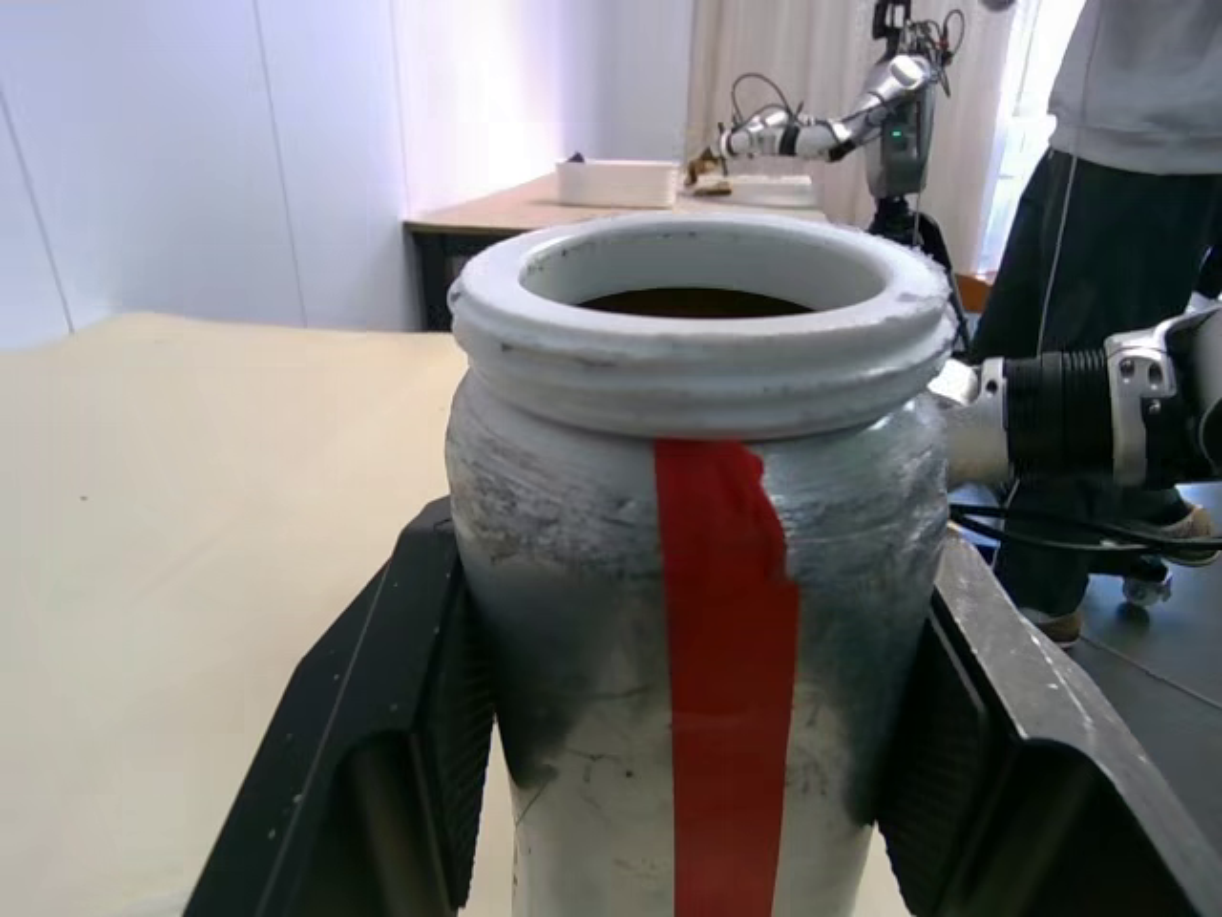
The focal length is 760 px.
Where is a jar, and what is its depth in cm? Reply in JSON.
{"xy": [709, 631], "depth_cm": 5.9}
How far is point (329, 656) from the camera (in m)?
0.064
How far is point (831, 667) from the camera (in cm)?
6.1
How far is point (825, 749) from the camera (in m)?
0.066
